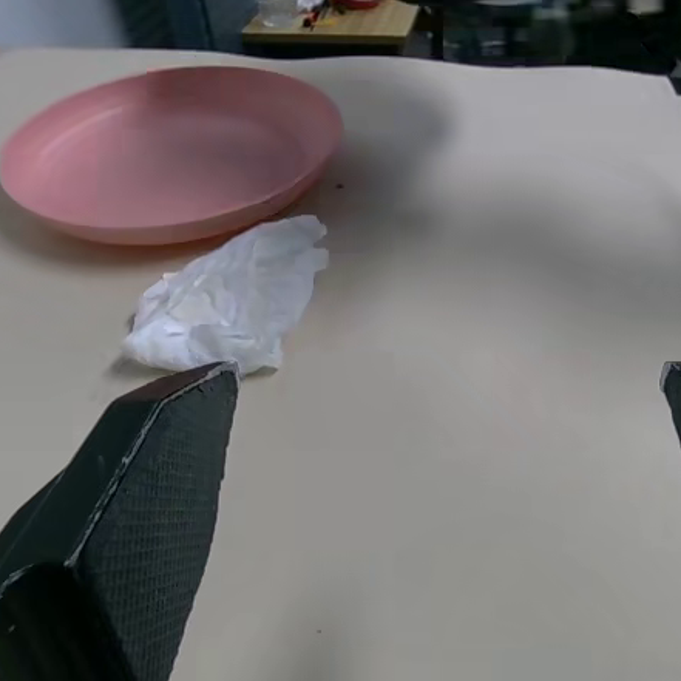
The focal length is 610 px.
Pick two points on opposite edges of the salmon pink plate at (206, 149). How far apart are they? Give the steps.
Actual size ≈ 18.7 cm
Endpoints: (3, 186), (342, 125)
Apparent size = √((342 − 3)² + (186 − 125)²) = 344 px
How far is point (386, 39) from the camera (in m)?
1.041
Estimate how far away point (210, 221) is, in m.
0.297
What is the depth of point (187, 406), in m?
0.082
